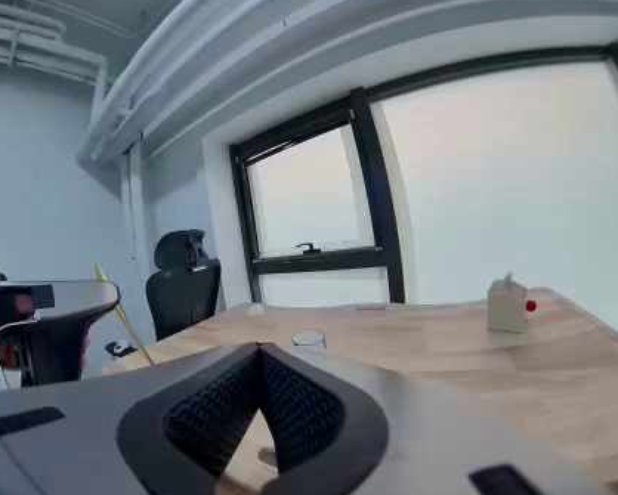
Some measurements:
Input: Quick one: depth of pixel x=284, y=250? Tell me briefly.
Output: Around 1.401 m.
Input: Quick check: how far is pixel x=234, y=164 from pixel x=445, y=98? Tell me briefly.
Output: Looks like 1.292 m.
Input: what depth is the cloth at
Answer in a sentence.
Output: I can't find the cloth in this picture.
